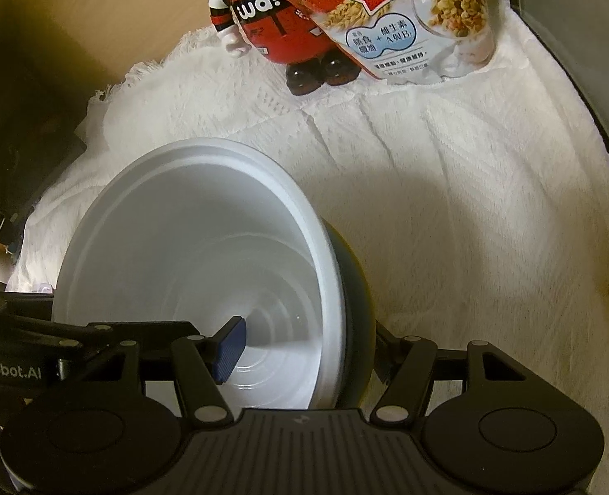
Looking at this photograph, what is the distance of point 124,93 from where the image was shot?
418 mm

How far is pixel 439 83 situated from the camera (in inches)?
8.81

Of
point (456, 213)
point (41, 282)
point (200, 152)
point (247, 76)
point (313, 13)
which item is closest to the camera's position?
point (200, 152)

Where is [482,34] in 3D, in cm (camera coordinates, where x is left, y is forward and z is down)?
(-15.9, 19.2, -19.0)

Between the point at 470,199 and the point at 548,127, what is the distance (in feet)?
0.306

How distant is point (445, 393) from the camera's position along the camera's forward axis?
5.06 inches

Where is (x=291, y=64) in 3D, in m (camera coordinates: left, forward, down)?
(0.014, 0.302, -0.204)

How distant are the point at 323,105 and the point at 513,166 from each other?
19.1 centimetres

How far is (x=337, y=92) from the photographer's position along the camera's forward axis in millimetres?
285

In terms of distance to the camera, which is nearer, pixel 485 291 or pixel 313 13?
pixel 485 291

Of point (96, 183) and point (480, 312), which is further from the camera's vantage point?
point (96, 183)

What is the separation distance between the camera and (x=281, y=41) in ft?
0.792

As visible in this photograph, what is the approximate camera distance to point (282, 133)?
0.970 feet

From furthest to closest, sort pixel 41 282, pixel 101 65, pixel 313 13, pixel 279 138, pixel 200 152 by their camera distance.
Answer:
pixel 41 282
pixel 101 65
pixel 279 138
pixel 313 13
pixel 200 152

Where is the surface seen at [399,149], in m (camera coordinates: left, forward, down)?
(-0.073, 0.222, -0.075)

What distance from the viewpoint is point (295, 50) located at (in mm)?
253

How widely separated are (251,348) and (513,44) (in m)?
0.332

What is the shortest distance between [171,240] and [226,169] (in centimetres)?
6.0

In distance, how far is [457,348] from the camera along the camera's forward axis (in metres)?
0.147

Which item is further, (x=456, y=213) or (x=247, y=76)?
(x=247, y=76)

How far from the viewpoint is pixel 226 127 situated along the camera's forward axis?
348 millimetres

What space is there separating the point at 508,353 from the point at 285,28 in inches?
11.73

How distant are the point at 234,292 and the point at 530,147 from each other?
8.45 inches
